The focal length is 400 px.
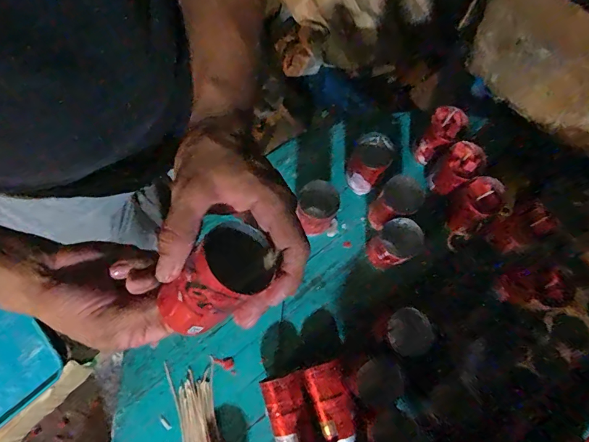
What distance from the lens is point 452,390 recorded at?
0.484 m

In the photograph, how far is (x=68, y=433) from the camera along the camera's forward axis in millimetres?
1186

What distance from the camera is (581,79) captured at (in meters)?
0.499

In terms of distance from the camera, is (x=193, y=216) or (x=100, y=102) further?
(x=100, y=102)

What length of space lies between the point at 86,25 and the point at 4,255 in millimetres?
224

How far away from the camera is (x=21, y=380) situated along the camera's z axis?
97.1 cm

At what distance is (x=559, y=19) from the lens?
1.597 ft

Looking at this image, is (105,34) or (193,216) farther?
(105,34)

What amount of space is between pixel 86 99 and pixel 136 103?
4.8cm

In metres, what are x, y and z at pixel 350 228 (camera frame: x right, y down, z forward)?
(0.083, 0.011, 0.595)

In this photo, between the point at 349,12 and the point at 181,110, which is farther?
the point at 349,12

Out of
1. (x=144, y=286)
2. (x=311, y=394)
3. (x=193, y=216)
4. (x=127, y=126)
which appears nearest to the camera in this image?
(x=193, y=216)

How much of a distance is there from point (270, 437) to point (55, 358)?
2.357 ft

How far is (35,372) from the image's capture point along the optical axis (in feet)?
3.192

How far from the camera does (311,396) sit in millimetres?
490

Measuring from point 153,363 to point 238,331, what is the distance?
0.379ft

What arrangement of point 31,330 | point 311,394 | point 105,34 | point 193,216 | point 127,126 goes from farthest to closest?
point 31,330
point 311,394
point 127,126
point 105,34
point 193,216

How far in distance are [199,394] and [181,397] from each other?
0.022m

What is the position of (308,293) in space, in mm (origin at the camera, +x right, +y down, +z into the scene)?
(20, 103, 568)

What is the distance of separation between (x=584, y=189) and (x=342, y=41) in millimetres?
738

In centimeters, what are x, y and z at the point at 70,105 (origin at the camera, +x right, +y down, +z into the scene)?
(-22.9, -11.8, 41.0)

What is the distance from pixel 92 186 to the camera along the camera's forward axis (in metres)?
0.458

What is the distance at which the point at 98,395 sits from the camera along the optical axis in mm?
1244
